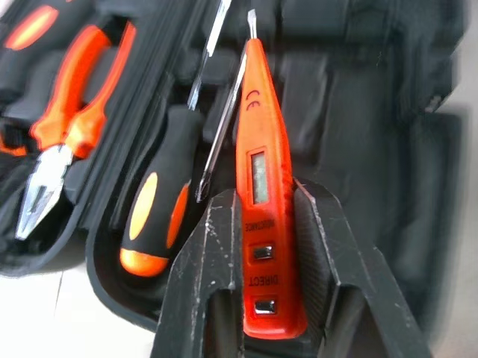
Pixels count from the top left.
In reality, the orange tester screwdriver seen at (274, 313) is 0.7 in wide.
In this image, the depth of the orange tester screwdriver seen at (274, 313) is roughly 3.1 in.
